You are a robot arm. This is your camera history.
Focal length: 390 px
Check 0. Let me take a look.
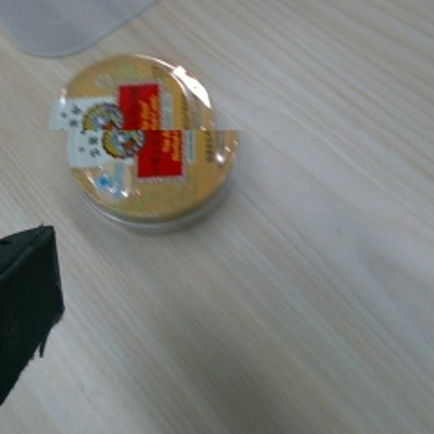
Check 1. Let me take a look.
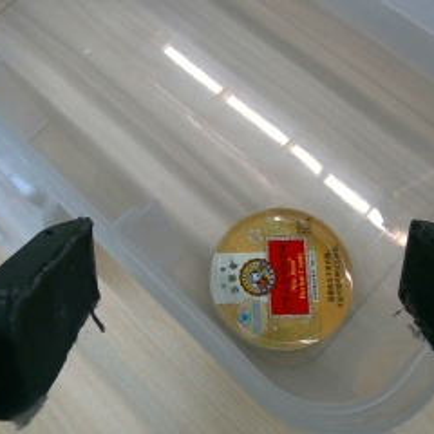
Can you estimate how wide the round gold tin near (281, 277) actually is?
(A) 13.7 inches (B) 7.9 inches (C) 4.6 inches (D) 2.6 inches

(D) 2.6 inches

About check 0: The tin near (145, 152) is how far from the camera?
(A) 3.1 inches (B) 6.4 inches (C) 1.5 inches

(B) 6.4 inches

